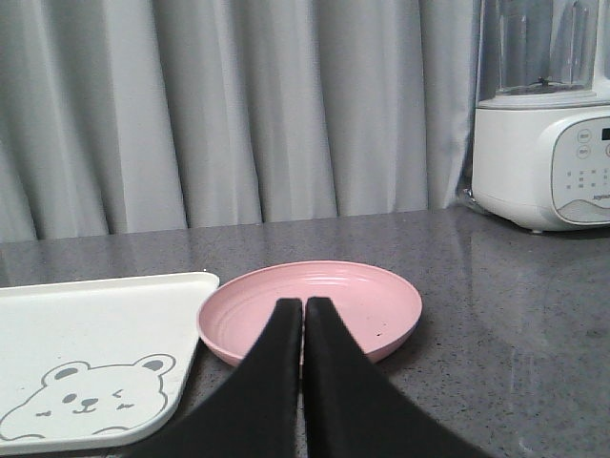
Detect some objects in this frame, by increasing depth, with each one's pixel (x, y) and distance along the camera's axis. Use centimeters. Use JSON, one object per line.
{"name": "white cutting board", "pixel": [104, 363], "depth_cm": 39.4}
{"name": "pink plastic bowl", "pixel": [380, 308], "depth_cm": 44.5}
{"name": "white blender", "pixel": [541, 152], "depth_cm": 58.3}
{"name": "gray curtain", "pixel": [124, 115], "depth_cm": 74.8}

